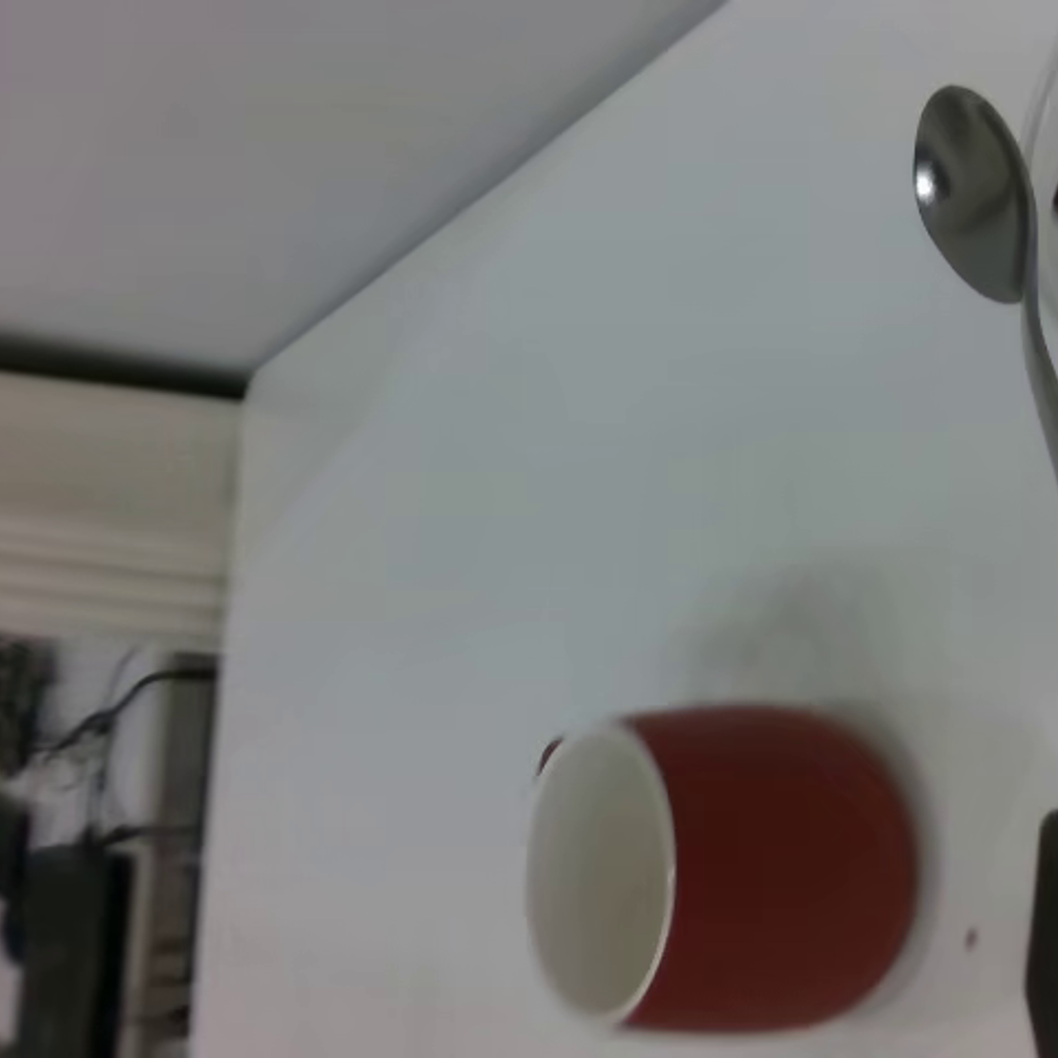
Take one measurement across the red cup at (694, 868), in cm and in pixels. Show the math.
Physical size ≈ 11.1 cm
Edges: (527, 868), (913, 868)
Size in pixels = 913 - 527 = 386 px
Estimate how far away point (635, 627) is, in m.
0.52
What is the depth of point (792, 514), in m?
0.45
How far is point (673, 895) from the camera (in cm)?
33.2
